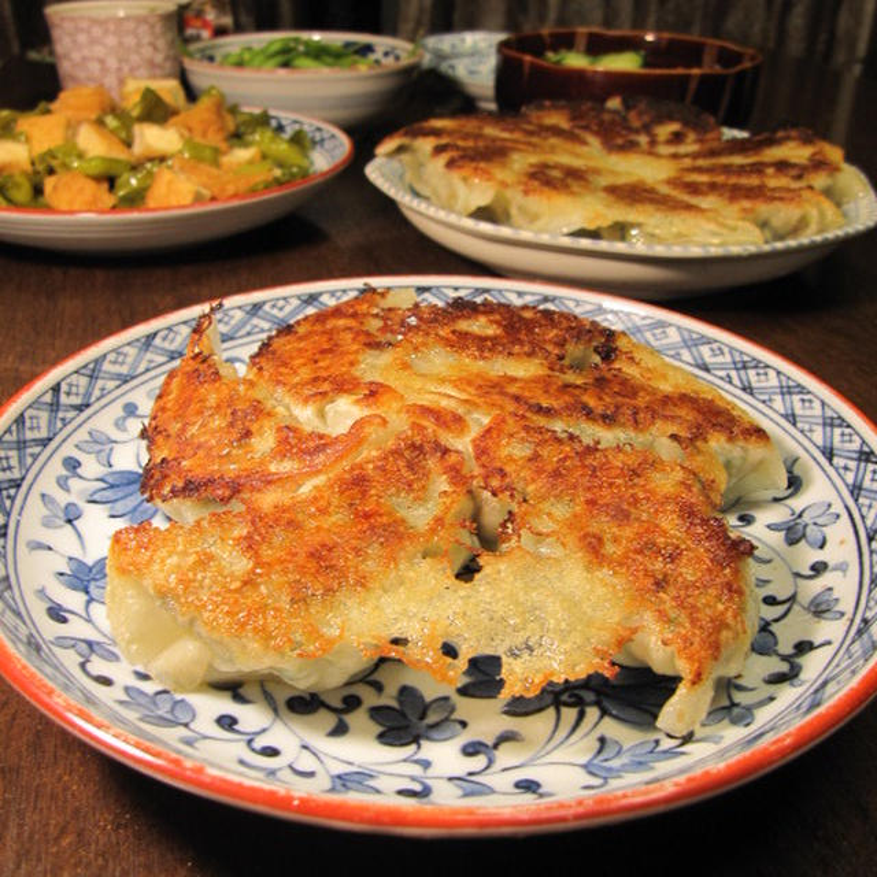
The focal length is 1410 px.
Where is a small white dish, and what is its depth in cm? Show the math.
Position in the image: (309, 82)
Edge pixels: (185, 71), (410, 80)
Size in pixels = √((410 - 185)² + (80 - 71)²) = 225 px
Actual size ≈ 12.7 cm
Depth = focal length × actual size / size in pixels = 1410 × 12.7 / 225 = 79.6 cm
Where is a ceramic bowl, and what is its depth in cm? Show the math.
Position in the image: (658, 77)
Edge pixels: (499, 63), (757, 77)
Size in pixels = √((757 - 499)² + (77 - 63)²) = 258 px
Actual size ≈ 13.3 cm
Depth = focal length × actual size / size in pixels = 1410 × 13.3 / 258 = 72.7 cm
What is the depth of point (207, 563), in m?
0.414
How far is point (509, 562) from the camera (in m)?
0.417
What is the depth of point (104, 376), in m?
0.489
